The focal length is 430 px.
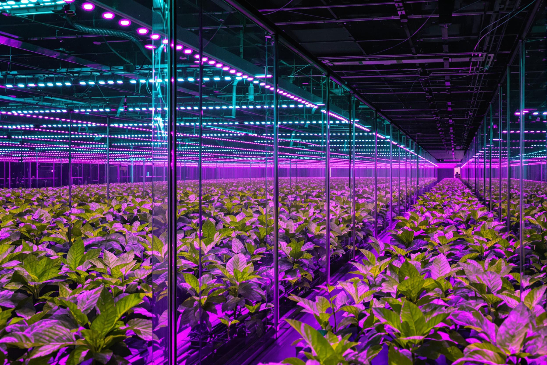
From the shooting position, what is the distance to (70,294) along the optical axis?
2.63 meters

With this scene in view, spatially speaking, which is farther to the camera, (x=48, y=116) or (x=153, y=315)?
(x=48, y=116)

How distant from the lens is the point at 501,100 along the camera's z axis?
297 inches

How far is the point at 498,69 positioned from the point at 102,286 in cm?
771

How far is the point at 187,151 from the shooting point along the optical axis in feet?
9.34

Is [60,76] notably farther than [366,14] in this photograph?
Yes

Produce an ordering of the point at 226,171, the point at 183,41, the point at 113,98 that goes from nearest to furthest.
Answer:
1. the point at 183,41
2. the point at 226,171
3. the point at 113,98

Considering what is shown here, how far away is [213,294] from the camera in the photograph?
288 centimetres

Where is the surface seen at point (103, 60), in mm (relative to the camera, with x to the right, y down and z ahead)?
(-3637, -2608, 9227)

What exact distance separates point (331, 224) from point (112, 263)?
357 cm

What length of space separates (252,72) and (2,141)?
6.93 meters

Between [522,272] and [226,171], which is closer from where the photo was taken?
[522,272]

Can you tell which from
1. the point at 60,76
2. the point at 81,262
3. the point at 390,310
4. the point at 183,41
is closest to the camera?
the point at 390,310

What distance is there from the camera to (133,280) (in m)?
2.99

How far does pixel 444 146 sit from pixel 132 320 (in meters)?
31.8

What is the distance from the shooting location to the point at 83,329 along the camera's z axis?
2078 millimetres

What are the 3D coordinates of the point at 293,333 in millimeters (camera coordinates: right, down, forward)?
(192, 1408, 4047)

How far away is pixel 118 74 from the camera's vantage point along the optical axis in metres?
9.14

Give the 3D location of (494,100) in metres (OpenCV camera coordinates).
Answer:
(4.65, -1.73, 9.12)

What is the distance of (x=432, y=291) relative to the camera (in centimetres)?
281

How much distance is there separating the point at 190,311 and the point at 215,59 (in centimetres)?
306

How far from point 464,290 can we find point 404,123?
14.0m

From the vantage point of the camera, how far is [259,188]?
257 inches
